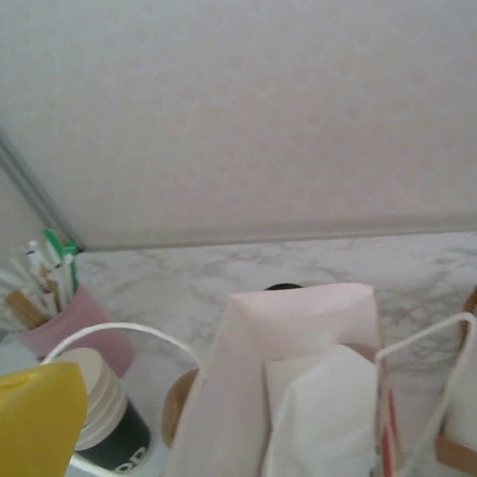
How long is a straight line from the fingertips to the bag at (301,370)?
28.5cm

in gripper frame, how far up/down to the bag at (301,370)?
19.5cm down

